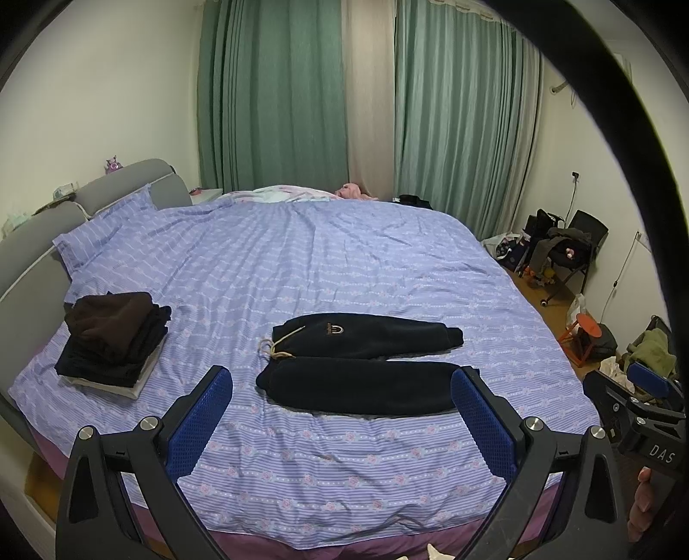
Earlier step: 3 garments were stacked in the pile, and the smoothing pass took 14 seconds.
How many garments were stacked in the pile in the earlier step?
3 garments were stacked in the pile.

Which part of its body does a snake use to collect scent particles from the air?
A snake collects scent particles from the air with its tongue.

Is the spot at [230, 188] less than 5000 mm out from the lens? Reply YES or NO.
YES

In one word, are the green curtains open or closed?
Closed

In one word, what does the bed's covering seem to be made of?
Fabric

The spot at [489, 310] vs the spot at [455, 331]: is the first one nearer the camera? Reply YES or NO.
NO

depth from camera for the spot at [359, 371]
I'd estimate 530 mm.

Is the spot at [436, 204] set back farther from the camera than the purple striped bed at [345, 267]? Reply YES or NO.
YES

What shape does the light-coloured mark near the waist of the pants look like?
An upside-down U

